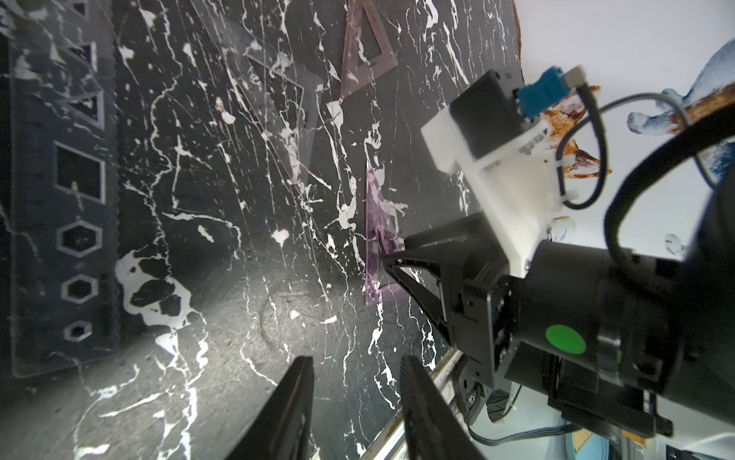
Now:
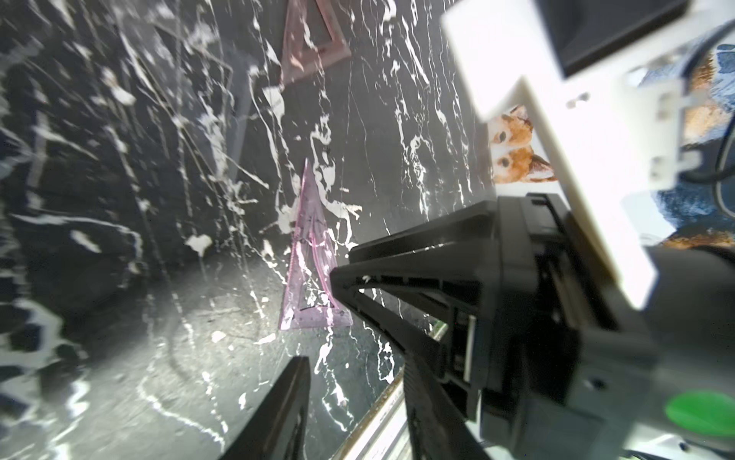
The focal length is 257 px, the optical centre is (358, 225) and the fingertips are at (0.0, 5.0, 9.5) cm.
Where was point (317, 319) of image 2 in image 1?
[369, 305]
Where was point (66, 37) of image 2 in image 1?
[191, 74]
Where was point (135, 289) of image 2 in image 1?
[237, 272]
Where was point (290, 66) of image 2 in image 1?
[348, 81]
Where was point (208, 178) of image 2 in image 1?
[286, 182]
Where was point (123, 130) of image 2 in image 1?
[228, 145]
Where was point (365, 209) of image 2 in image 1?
[411, 207]
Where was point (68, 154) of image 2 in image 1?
[194, 166]
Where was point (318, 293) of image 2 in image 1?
[371, 283]
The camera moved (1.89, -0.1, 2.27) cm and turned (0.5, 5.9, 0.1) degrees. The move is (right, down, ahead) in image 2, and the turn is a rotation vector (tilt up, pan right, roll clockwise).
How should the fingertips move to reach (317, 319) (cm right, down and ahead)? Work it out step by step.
In image 1: (369, 305)
Lens distortion: small
With the camera's turn undone = (369, 305) rotated by (-0.5, -5.9, -0.1) degrees = (343, 308)
Disparity in x = 343 − 317 = 26 px
Pixels from centre = 343 − 358 = -15 px
Depth = (focal length × move right − pixels from centre × move ahead) / disparity = (257 × 1.89 − (-15) × 2.27) / 26 = (485.73 − (-34.05)) / 26 = 519.78 / 26 = 20.0 cm
Right of the camera ≈ -3.2 cm
Down from the camera ≈ 6.9 cm
From the fingertips = (right, down, depth) − fingertips = (-3.2, 6.9, 20.0) − (0.0, 5.0, 9.5) = (-3.2, 1.9, 10.5) cm
Between the fingers? no
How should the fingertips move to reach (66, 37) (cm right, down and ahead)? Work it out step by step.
In image 1: (191, 74)
Lens distortion: small
With the camera's turn undone = (191, 74) rotated by (-0.5, -5.9, -0.1) degrees = (151, 66)
Disparity in x = 151 − 66 = 85 px
Pixels from centre = 151 − 358 = -207 px
Depth = (focal length × move right − pixels from centre × move ahead) / disparity = (257 × 1.89 − (-207) × 2.27) / 85 = (485.73 − (-469.89)) / 85 = 955.62 / 85 = 11.2 cm
Right of the camera ≈ -12.8 cm
Down from the camera ≈ -7.7 cm
From the fingertips = (right, down, depth) − fingertips = (-12.8, -7.7, 11.2) − (0.0, 5.0, 9.5) = (-12.8, -12.7, 1.7) cm
Between the fingers? no
